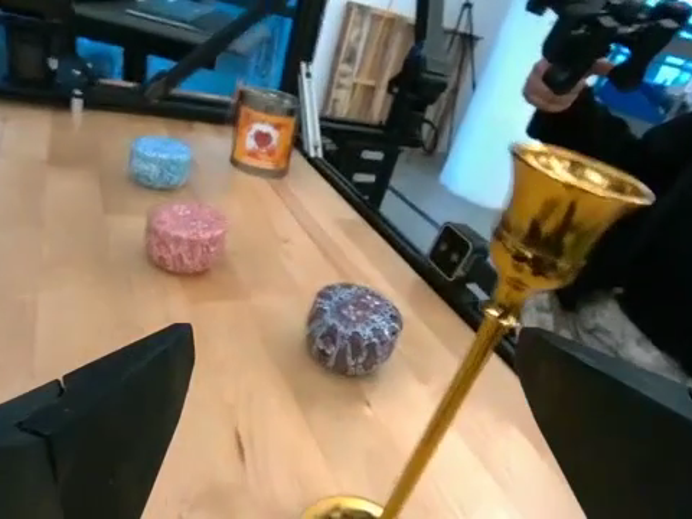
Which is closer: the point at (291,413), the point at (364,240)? Going with the point at (291,413).
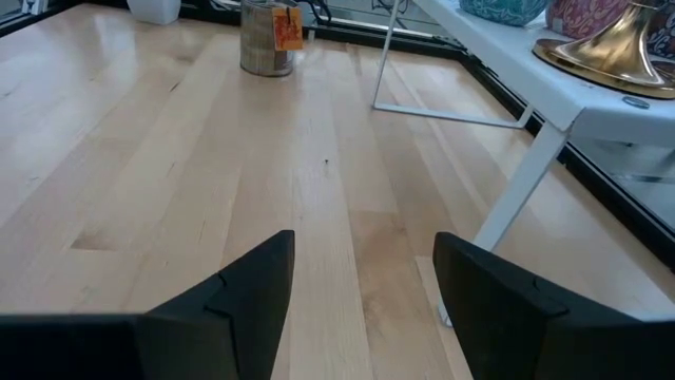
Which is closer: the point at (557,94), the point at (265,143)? Going with the point at (557,94).
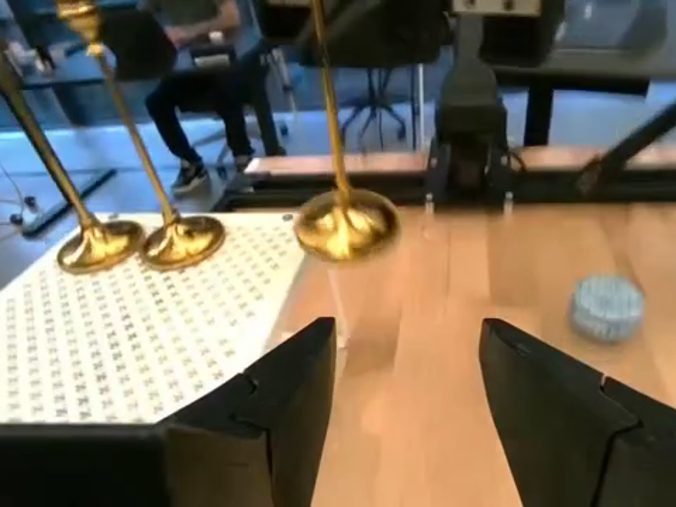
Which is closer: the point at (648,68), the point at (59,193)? Going with the point at (648,68).
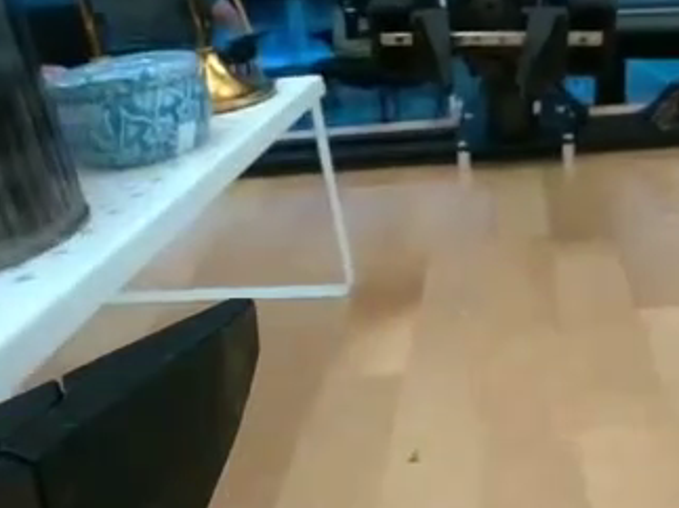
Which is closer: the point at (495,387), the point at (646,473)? Going with the point at (646,473).
